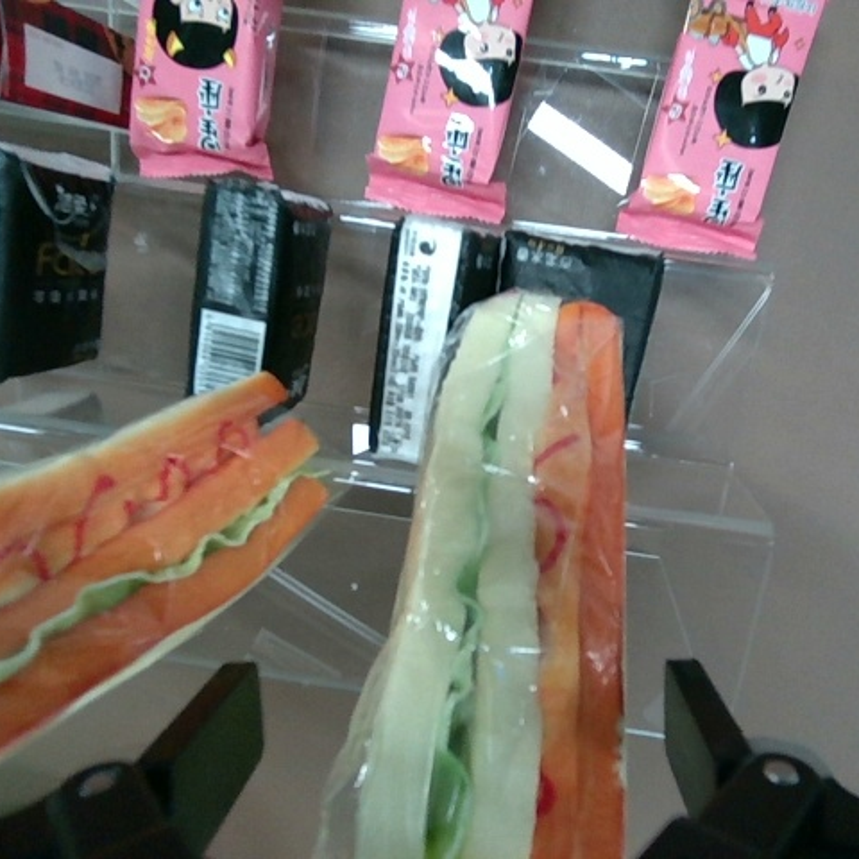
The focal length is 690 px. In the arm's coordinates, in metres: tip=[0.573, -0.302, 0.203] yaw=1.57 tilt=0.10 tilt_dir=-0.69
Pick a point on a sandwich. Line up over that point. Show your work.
Sandwich: pixel (505, 591)
Spot straight below the gripper: (469, 667)
Error right in the image: about 0.009 m
Error up in the image: about 0.021 m
Image right, in the arm's axes = (cos(yaw), sin(yaw)) = (cos(1.57), sin(1.57)) = (0.001, 1.000)
Image up, in the arm's axes = (-sin(yaw), cos(yaw)) = (-1.000, 0.001)
Move = error right * image right + error up * image up = 0.009 * (0.001, 1.000) + 0.021 * (-1.000, 0.001) = (-0.021, 0.009) m
Goal = tip + move = (0.573, -0.302) + (-0.021, 0.009) = (0.552, -0.293) m
Distance to move = sqrt((-0.021)^2 + 0.009^2) = 0.023 m
Lined up already (within 0.02 m)? 0.023 >= 0.02, so no
